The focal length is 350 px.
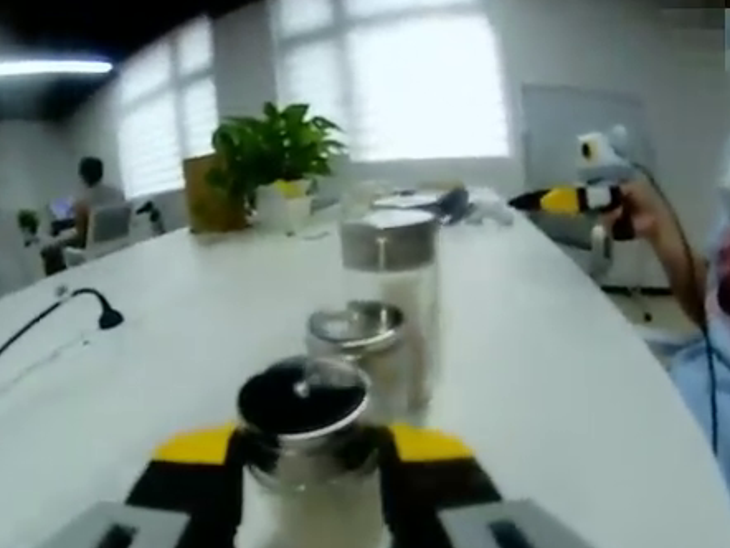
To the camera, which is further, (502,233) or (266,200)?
(266,200)

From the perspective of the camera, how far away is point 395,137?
2334 millimetres

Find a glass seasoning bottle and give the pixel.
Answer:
(301,408)

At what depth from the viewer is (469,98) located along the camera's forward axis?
209.7cm

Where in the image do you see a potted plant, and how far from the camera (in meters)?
(276,159), 0.877 meters

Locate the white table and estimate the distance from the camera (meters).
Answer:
(570, 395), 0.205 meters

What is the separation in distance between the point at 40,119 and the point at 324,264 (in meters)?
5.438

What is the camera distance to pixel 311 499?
91 mm

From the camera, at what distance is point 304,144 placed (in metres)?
0.883

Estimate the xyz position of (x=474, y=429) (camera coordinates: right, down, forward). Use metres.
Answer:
(0.071, 0.095, 0.191)

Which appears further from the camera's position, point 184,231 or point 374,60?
point 374,60

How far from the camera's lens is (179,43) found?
2.535m

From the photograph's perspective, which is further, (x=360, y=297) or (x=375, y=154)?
(x=375, y=154)

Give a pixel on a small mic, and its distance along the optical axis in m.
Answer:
[106, 317], 0.344 m

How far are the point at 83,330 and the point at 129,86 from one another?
4.096m

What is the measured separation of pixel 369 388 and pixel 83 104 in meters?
5.481

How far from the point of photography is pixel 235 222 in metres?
0.991

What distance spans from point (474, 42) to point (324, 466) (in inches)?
103.42

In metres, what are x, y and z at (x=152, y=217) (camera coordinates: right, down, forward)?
(-1.860, -0.518, 2.610)

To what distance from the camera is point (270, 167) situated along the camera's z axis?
0.882m

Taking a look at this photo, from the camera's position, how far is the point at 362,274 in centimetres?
18.5
